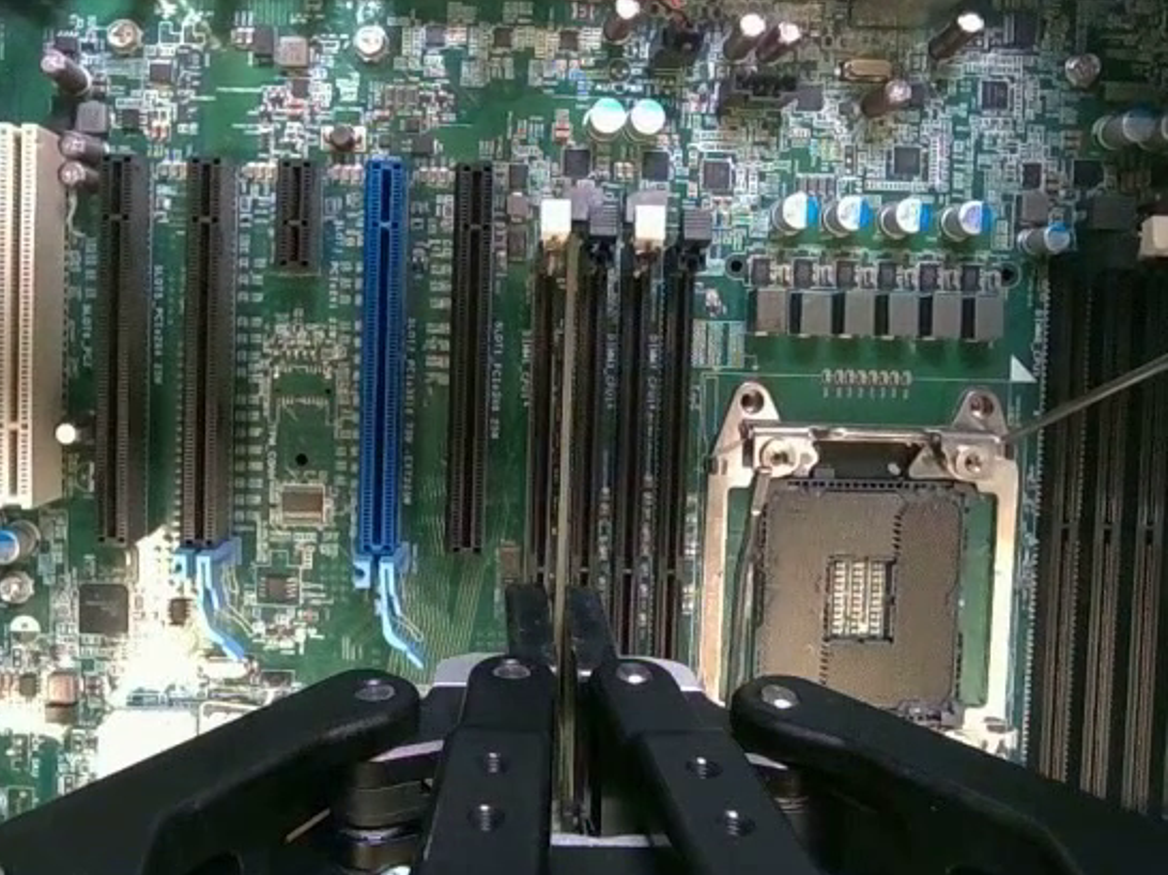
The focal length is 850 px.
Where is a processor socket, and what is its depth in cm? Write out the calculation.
Position in the image: (865, 580)
Opposite edges: (705, 558), (1015, 569)
Size in the image = √((1015 - 705)² + (569 - 558)²) = 310 px
Actual size ≈ 7.6 cm
Depth = focal length × actual size / size in the image = 850 × 7.6 / 310 = 20.8 cm
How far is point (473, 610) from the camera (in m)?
0.20
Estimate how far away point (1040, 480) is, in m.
0.20
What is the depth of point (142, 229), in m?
0.19
